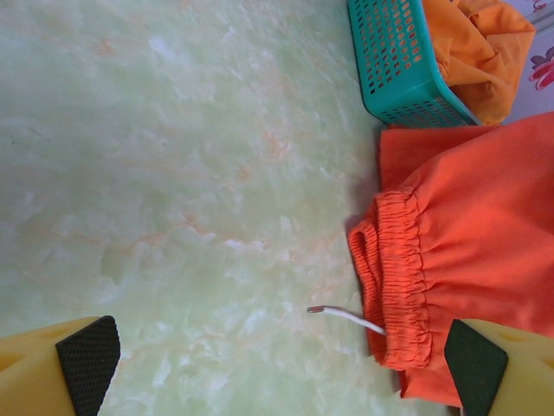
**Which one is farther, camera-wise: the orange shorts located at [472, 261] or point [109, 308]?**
Looks like the orange shorts located at [472, 261].

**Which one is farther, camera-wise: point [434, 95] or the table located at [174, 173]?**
Looks like point [434, 95].

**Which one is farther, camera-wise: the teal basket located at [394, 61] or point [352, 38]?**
Looks like point [352, 38].

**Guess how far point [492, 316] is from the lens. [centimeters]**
The depth is 30.3cm.

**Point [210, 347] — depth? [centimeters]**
20.9cm or so.

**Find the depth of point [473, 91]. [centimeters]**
It's about 46.0cm away.

